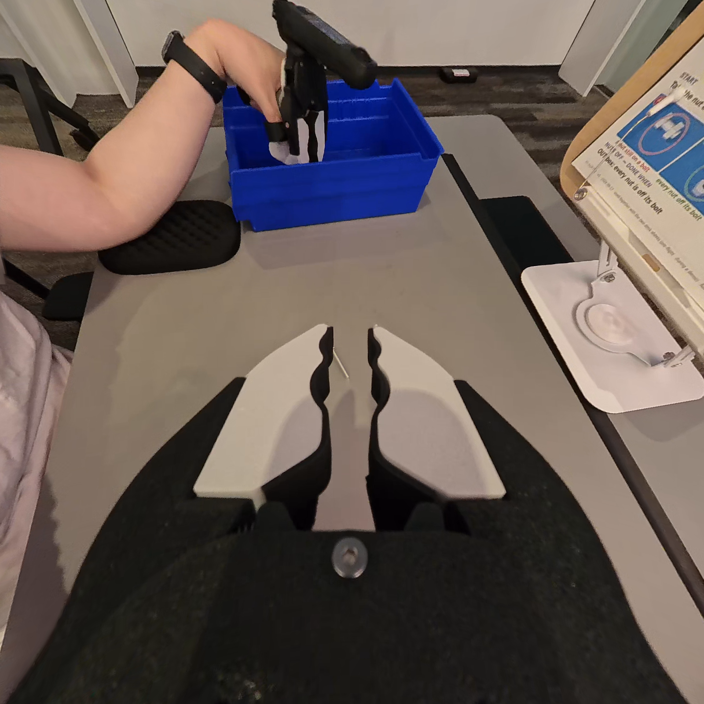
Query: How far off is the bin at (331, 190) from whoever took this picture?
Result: 41.1 cm from the camera.
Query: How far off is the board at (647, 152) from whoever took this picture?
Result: 27.3 cm from the camera.
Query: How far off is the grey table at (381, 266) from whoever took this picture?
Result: 43.4 cm from the camera.
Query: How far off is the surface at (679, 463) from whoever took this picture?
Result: 32.6 cm from the camera.
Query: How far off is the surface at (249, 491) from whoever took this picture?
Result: 6.2 cm from the camera.
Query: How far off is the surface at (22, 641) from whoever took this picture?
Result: 23.3 cm from the camera.
